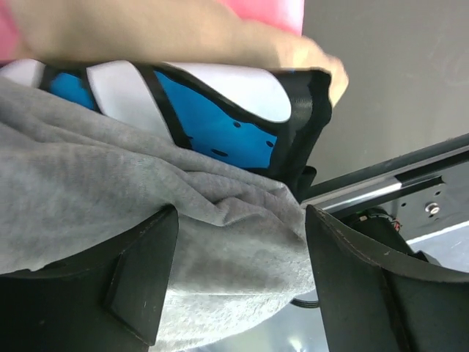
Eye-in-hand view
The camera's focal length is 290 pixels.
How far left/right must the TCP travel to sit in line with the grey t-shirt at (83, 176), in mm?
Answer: left 63 millimetres
